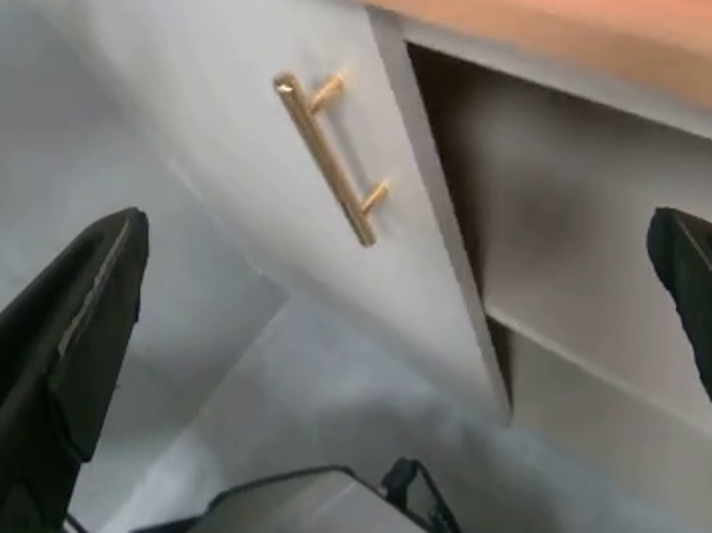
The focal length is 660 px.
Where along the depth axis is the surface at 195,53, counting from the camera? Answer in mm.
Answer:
433 mm, roughly.
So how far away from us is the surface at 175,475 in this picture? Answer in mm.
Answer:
Approximately 1028 mm.
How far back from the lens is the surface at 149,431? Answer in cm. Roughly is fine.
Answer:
The depth is 101 cm.
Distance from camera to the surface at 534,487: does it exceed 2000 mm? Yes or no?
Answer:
no
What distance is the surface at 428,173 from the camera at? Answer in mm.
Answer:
389 mm or so.
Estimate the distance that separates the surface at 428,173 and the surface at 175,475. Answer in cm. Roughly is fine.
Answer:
Around 81 cm, point to point.
